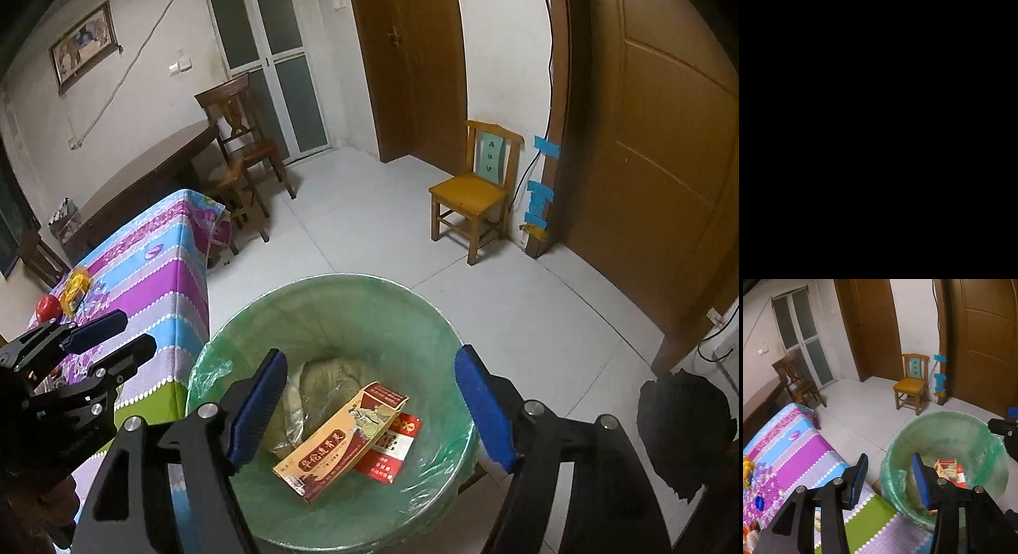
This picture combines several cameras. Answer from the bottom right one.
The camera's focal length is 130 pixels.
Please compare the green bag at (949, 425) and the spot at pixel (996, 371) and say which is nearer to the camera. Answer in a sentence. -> Pretty sure it's the green bag at (949, 425).
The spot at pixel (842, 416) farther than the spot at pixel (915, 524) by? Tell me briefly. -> By about 52.9 in.
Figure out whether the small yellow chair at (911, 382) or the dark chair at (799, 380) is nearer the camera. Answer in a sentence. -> That would be the small yellow chair.
